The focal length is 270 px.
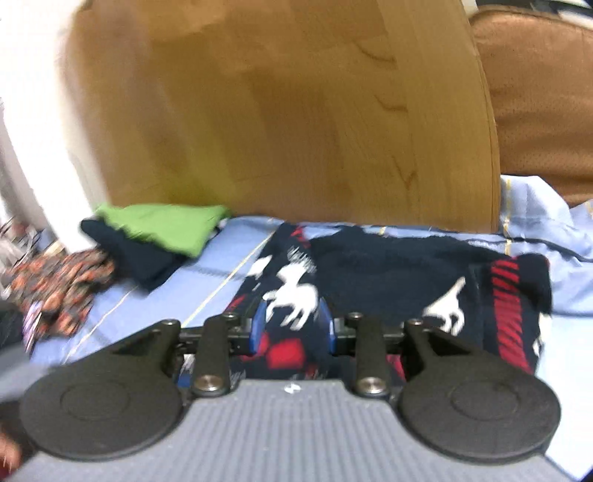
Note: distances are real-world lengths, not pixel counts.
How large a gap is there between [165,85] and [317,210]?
316mm

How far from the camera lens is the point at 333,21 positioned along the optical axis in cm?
23.3

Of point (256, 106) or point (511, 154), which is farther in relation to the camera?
point (256, 106)

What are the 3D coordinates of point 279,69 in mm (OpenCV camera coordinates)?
(-12, -206, 292)

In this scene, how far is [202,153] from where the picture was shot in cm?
41.9

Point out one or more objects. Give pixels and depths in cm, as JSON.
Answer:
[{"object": "green garment", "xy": [163, 226], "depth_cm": 37.8}]

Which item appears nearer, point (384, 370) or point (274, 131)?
point (384, 370)

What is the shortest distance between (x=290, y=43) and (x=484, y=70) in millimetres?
219

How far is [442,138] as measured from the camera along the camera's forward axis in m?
0.246

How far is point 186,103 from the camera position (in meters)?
0.373

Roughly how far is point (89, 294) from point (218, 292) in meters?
0.249

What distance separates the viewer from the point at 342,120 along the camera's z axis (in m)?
0.296

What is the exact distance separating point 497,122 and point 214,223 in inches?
15.30

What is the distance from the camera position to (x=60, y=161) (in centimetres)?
57.9

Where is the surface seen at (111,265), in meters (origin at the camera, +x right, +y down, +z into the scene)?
(-0.278, 0.040, 0.369)

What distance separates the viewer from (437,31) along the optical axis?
0.190 meters

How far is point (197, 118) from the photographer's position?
38.3 centimetres
